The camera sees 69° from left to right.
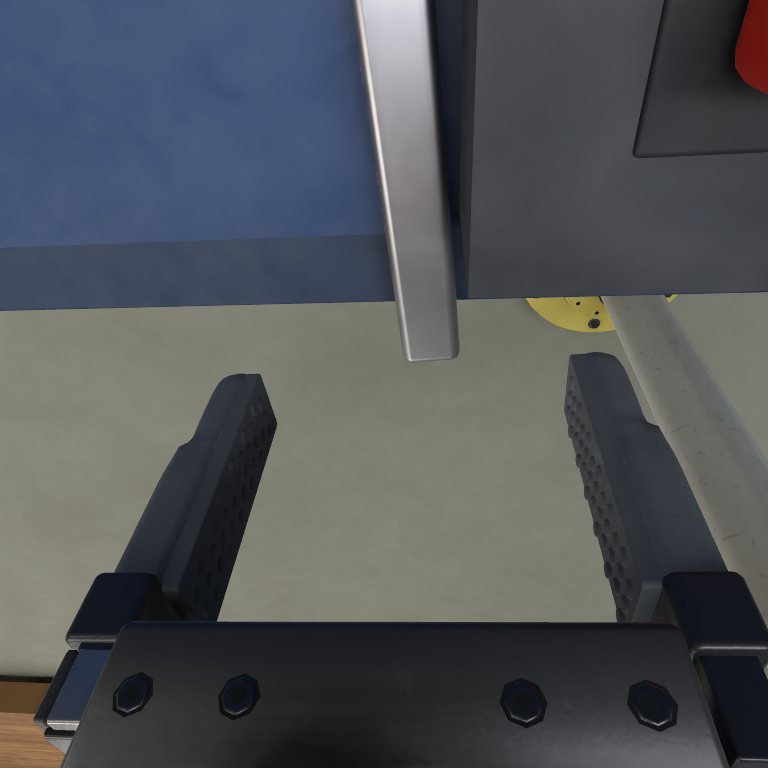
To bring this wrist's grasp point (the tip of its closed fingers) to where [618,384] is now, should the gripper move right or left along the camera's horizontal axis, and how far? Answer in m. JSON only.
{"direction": "right", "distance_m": 0.039}

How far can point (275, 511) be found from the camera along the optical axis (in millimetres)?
1808

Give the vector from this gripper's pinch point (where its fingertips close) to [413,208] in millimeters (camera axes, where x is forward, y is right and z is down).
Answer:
(109, 6, -77)

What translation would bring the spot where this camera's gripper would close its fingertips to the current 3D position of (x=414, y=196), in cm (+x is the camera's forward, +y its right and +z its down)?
(10.6, 0.6, -8.1)

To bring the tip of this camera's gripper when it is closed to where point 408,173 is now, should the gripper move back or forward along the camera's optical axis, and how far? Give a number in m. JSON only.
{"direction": "forward", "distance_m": 0.100}

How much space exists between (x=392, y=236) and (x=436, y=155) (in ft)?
0.13

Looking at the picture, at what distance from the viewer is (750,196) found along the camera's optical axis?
0.17 metres

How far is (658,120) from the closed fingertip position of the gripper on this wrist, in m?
0.10

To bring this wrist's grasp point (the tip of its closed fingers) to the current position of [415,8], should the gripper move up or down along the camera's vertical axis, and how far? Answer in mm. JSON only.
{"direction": "up", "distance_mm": 132}

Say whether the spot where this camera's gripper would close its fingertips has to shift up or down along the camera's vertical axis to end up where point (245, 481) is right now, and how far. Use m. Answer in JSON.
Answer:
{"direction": "down", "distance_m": 0.019}

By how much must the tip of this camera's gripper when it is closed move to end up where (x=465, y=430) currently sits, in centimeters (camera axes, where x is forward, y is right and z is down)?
(139.1, 21.6, 12.5)

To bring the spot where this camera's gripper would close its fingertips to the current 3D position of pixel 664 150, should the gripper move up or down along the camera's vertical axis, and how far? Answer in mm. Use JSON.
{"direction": "up", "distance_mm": 67}

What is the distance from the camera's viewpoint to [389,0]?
193mm

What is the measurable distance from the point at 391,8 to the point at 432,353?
0.15m

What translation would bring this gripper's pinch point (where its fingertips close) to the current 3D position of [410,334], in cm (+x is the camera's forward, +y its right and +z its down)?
(15.1, 0.7, -2.7)

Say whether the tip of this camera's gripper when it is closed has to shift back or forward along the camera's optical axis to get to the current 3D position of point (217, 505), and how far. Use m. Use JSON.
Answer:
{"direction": "back", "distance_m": 0.027}

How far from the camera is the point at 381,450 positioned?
159.3 centimetres

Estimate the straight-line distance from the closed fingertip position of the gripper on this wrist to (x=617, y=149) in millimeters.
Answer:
95

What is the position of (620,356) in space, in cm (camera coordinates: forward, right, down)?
(133.2, 56.5, -6.6)

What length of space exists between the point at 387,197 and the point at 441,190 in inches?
0.90
